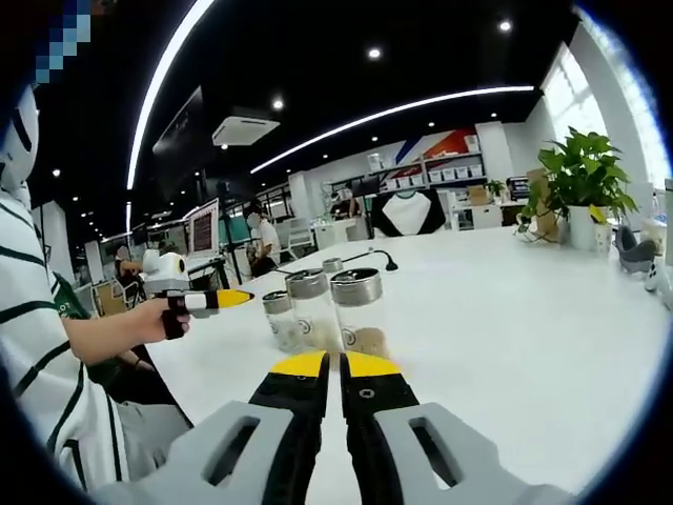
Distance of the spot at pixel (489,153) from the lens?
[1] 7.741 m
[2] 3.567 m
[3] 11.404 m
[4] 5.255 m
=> [2]
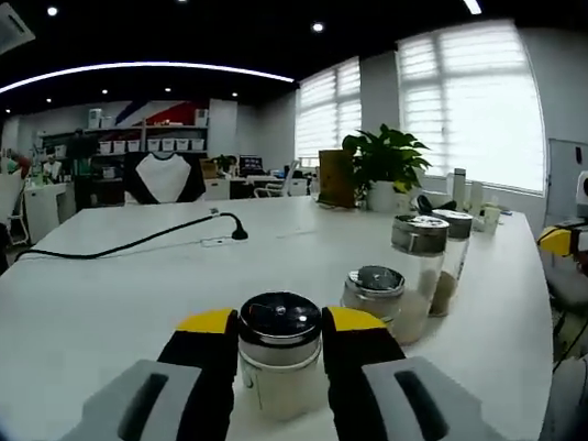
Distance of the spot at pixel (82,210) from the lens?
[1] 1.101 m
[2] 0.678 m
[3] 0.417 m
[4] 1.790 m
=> [2]
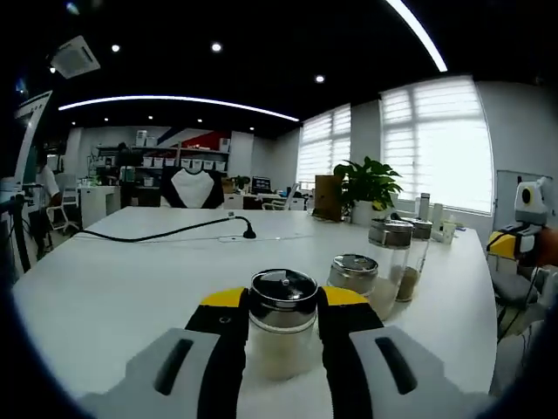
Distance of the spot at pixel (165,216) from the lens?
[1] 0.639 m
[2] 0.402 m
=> [1]
